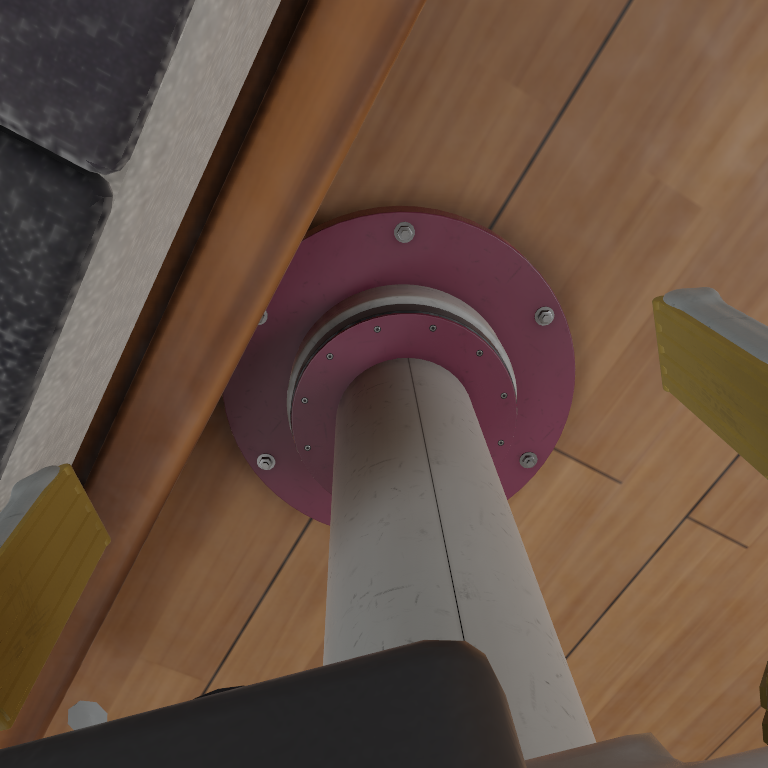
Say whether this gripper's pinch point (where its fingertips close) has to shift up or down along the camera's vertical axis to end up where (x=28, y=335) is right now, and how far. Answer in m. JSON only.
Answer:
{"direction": "up", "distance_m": 0.029}

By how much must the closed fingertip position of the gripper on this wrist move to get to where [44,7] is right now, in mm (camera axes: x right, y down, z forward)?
(-110, -136, 62)

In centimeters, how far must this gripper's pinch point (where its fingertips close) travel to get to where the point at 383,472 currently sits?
43.3

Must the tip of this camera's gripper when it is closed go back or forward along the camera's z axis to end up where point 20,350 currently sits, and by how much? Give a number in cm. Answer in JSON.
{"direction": "forward", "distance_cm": 11.3}

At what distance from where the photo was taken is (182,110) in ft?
1.048

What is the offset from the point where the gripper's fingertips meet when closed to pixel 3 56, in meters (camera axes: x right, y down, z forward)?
(-0.126, -0.122, 0.067)

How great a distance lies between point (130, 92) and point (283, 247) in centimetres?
28.4

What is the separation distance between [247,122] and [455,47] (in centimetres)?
41.7

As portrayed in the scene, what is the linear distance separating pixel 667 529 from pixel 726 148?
578 mm

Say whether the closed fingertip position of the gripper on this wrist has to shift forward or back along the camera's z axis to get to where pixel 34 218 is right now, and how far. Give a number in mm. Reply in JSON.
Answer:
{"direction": "forward", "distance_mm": 92}

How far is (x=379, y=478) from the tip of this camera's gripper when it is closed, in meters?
0.429

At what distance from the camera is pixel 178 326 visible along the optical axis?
0.552 m

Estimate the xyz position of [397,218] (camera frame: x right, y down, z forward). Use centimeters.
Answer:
(1.7, -20.3, 85.6)

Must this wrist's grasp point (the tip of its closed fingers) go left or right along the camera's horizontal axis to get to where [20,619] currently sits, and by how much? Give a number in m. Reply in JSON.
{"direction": "left", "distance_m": 0.068}

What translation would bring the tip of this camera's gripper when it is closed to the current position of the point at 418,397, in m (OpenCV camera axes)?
(0.040, 0.004, 0.552)

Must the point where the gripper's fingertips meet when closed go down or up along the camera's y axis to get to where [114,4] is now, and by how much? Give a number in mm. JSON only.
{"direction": "up", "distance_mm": 137}

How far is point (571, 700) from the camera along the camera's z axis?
15.95 inches

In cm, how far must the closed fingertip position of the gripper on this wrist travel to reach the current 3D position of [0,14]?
19.3

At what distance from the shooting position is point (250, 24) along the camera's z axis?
371 mm

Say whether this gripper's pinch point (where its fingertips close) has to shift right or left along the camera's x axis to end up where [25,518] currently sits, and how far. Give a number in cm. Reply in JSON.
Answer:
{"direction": "left", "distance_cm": 7.3}
